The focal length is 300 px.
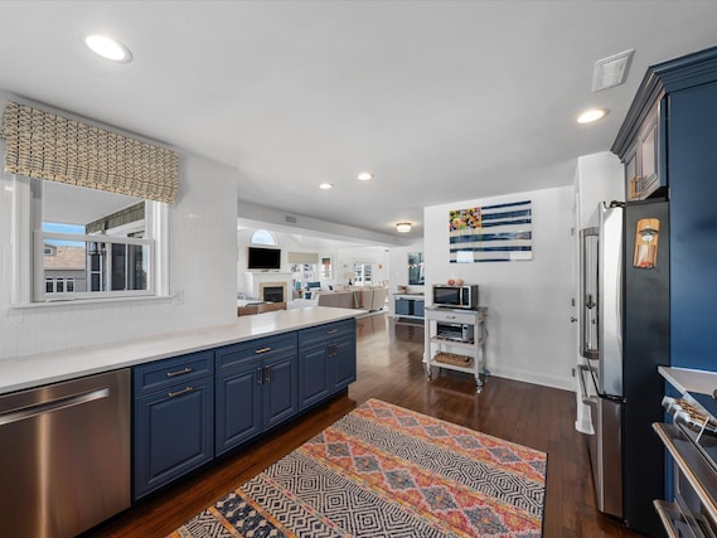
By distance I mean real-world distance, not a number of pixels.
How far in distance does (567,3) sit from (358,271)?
39.9ft

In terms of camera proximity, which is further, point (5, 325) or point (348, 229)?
point (348, 229)

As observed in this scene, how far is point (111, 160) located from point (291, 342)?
1.87m

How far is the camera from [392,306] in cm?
879

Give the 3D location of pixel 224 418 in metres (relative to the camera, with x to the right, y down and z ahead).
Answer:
(-0.95, 1.06, 2.08)

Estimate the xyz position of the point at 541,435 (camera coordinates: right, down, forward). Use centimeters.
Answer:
(155, 141, 253)

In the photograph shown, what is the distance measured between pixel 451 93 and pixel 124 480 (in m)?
2.83

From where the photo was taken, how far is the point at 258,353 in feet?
7.57

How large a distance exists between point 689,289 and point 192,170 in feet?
11.1

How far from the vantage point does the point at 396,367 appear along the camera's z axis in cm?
434

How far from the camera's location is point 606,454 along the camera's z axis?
5.49 feet

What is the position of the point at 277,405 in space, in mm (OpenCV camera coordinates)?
(-678, 1133, 2453)

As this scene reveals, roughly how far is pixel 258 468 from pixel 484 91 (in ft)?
9.23

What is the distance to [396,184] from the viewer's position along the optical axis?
3453 millimetres

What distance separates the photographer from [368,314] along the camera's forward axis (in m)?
9.51

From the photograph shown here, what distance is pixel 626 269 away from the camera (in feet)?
5.20

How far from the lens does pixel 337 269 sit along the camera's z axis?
1285 centimetres

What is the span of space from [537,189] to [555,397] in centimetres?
240

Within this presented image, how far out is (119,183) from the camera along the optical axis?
2052 millimetres

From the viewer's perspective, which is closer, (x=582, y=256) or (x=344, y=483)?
(x=344, y=483)

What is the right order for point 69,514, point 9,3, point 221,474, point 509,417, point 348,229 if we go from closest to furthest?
point 9,3 < point 69,514 < point 221,474 < point 509,417 < point 348,229

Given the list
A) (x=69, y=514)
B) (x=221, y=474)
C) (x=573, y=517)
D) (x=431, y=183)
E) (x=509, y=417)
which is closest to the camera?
(x=69, y=514)
